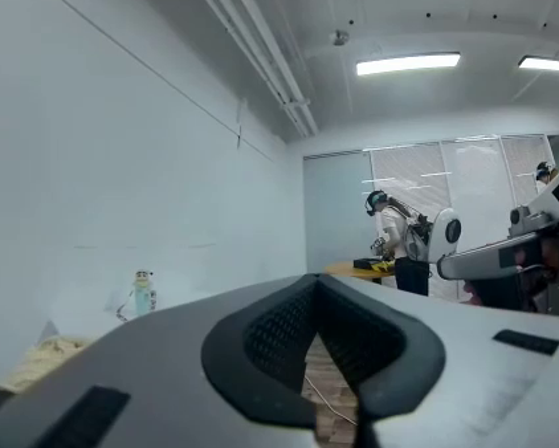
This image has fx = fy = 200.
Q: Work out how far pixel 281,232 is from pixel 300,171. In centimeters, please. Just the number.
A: 99.9
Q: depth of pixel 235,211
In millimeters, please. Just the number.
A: 1933
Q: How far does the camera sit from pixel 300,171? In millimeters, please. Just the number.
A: 3047
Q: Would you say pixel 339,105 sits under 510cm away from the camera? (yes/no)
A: yes
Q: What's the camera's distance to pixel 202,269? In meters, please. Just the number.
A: 1.540
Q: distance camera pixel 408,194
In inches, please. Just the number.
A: 95.8
